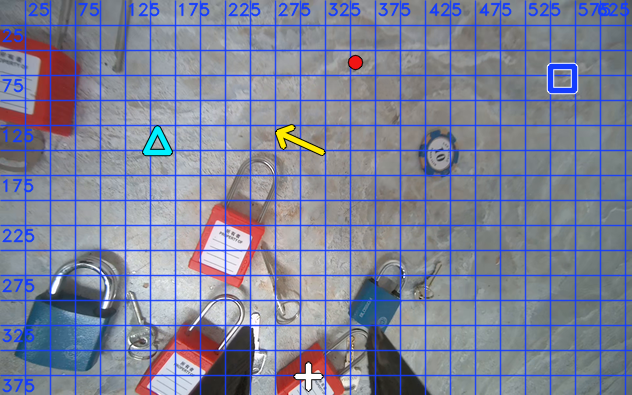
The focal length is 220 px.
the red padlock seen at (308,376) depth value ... 181 mm
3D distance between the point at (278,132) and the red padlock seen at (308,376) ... 185 mm
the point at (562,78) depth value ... 222 mm
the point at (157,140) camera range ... 159 mm
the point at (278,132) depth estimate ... 175 mm
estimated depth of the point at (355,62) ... 180 mm
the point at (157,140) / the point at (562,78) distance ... 376 mm
